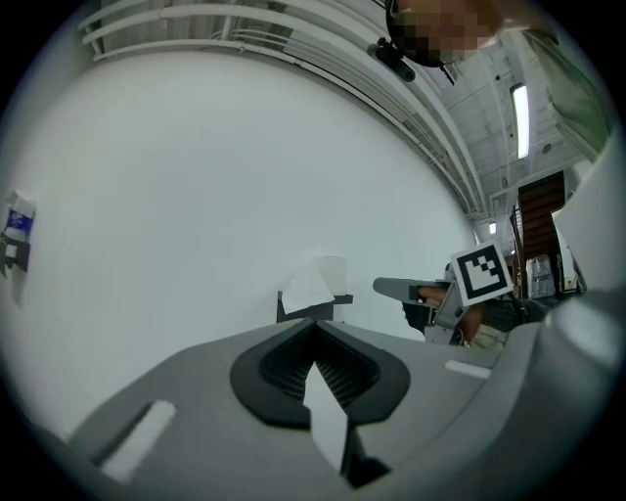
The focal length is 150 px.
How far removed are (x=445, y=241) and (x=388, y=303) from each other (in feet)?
2.569

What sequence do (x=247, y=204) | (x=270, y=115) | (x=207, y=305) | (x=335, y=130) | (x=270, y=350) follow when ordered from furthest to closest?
(x=335, y=130), (x=270, y=115), (x=247, y=204), (x=207, y=305), (x=270, y=350)

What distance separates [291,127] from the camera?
0.533 metres

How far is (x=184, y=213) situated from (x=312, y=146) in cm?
53.7

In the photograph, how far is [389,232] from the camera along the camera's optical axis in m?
0.611

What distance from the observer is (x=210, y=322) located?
28.7 cm

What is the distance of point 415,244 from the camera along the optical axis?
676 millimetres

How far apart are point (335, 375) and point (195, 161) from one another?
0.578m

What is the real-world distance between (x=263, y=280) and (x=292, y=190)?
0.971 ft

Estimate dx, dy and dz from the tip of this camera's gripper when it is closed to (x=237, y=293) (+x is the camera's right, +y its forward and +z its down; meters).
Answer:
(-0.195, 0.220, 0.052)

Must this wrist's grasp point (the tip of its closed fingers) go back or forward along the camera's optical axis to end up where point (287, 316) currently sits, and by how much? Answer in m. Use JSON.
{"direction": "forward", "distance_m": 0.242}

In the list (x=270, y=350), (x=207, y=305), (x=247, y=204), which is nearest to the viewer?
(x=270, y=350)

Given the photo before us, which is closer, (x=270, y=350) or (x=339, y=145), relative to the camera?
(x=270, y=350)

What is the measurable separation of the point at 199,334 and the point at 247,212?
0.335 meters

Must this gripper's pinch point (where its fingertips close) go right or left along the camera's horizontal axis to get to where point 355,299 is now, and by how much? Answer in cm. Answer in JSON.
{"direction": "right", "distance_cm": 13.2}

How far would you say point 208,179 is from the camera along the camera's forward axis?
0.350 metres

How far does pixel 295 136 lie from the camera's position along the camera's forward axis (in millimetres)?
528

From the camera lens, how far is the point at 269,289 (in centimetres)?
36.6

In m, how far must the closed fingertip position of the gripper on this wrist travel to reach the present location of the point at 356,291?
0.404

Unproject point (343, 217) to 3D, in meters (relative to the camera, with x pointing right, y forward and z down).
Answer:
(0.109, 0.524, -0.117)

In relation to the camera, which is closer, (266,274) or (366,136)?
(266,274)

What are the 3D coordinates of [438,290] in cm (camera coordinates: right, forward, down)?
(16.5, 15.8, 5.3)

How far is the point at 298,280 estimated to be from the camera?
39.8 cm

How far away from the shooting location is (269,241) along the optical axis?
0.393 meters

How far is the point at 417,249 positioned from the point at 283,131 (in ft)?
2.751

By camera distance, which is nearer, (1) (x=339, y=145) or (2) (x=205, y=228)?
(2) (x=205, y=228)

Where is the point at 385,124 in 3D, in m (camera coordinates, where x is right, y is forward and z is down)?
(0.600, 0.940, -1.047)
